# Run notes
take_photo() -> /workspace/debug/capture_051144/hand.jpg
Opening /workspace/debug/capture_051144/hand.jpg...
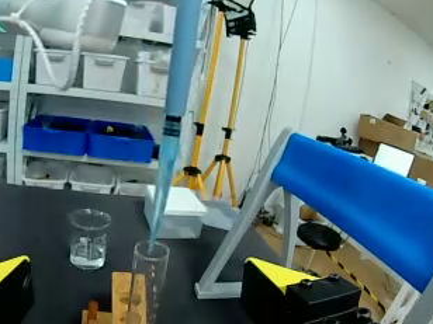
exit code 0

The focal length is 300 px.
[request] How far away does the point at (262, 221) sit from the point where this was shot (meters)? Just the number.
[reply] 2.76
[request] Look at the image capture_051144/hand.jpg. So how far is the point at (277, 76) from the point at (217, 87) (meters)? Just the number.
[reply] 0.64
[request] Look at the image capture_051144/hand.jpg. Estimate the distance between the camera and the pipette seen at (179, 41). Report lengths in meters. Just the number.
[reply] 0.12
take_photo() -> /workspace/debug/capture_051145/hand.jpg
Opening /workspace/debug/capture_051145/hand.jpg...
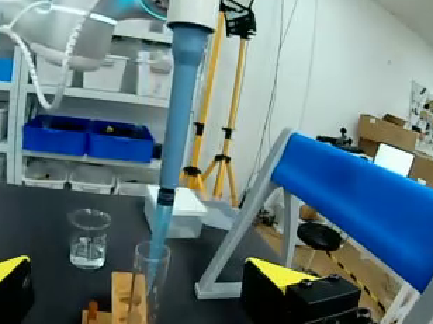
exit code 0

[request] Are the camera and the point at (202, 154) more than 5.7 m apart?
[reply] No
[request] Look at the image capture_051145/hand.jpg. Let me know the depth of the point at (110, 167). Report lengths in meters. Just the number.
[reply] 2.17
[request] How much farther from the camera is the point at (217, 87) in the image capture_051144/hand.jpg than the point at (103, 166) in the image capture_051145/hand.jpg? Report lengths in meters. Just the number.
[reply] 0.33
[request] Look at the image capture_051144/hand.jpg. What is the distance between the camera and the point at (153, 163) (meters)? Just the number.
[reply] 1.95
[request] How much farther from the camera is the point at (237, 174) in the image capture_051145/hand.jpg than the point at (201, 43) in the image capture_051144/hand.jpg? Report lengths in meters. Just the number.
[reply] 0.93
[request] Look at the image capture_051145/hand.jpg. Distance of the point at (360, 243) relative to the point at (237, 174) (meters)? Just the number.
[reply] 2.53
